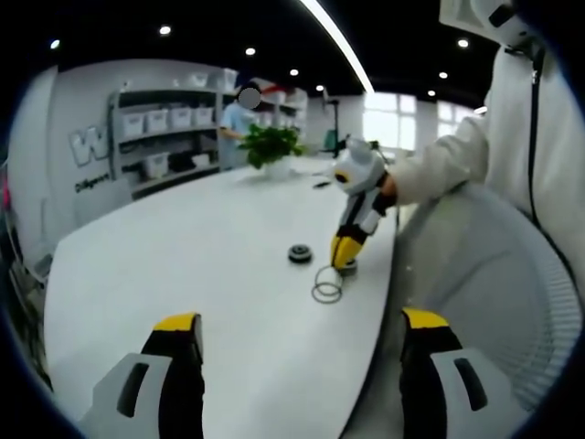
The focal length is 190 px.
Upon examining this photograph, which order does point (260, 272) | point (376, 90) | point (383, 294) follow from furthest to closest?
point (376, 90) > point (260, 272) > point (383, 294)

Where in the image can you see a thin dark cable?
(532, 137)

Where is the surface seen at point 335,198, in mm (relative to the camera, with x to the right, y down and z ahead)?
(143, -99, 704)

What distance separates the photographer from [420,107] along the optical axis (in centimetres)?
362.7

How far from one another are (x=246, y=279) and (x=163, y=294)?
0.489 feet

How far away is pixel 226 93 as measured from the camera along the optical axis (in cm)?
218.3

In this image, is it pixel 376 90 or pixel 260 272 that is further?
pixel 376 90

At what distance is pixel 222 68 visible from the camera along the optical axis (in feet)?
8.039

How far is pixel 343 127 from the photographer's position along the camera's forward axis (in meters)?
4.826

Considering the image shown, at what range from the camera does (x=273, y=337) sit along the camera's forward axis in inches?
7.98

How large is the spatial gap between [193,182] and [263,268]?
1061 millimetres

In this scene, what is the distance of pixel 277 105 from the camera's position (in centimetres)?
326.8

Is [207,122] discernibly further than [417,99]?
No

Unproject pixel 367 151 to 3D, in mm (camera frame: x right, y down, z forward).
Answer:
(104, -108, 259)

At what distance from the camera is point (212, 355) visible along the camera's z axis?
0.170 metres

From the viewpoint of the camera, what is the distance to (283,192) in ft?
2.551

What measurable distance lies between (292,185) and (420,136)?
15.968 feet

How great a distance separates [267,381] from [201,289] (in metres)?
0.183
